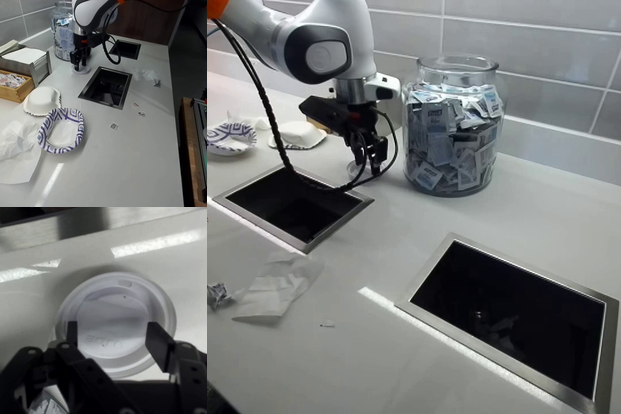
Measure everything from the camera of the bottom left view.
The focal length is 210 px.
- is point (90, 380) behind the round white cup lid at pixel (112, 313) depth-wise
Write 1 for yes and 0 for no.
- 0
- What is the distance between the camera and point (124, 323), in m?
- 0.168 m
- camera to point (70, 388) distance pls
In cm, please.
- 10.3 cm
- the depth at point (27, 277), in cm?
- 15.4 cm
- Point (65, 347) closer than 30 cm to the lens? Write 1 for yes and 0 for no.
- 1
